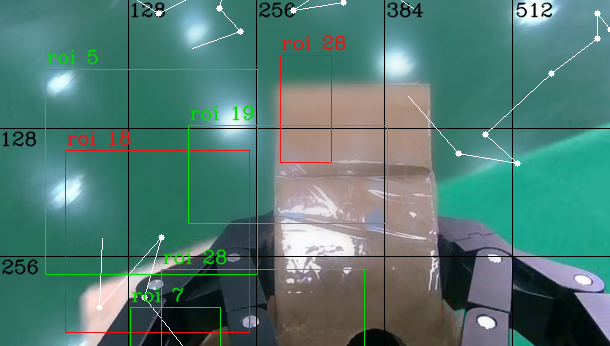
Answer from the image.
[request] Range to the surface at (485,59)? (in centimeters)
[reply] The scene depth at the surface at (485,59) is 73.0 centimeters.
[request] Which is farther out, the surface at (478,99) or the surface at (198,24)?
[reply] Out of the surface at (478,99) and the surface at (198,24), the one further from the camera is the surface at (198,24).
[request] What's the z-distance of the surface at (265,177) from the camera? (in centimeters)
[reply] Along the camera's viewing axis, the surface at (265,177) is 68.1 centimeters out.
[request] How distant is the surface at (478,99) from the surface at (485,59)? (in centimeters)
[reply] The distance from the surface at (485,59) to the surface at (478,99) is 9.0 centimeters.
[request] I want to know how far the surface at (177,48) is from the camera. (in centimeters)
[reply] The range from the camera to the surface at (177,48) is 84.6 centimeters.
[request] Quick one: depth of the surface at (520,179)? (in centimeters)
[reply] In camera coordinates, the surface at (520,179) has a depth of 60.4 centimeters.
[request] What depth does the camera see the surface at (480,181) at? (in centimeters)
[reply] The surface at (480,181) sits 61.1 centimeters from the camera.
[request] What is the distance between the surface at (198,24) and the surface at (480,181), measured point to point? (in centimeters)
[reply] The Euclidean distance from the surface at (198,24) to the surface at (480,181) measures 63.4 centimeters.
